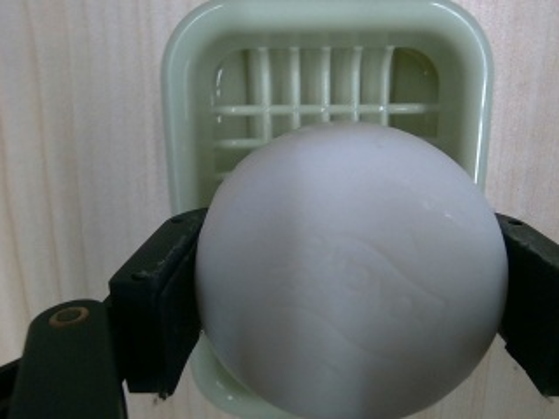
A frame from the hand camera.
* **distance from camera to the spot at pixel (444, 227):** 3 inches
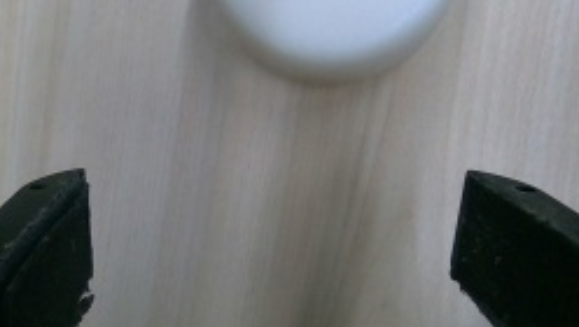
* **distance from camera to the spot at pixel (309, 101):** 6 inches
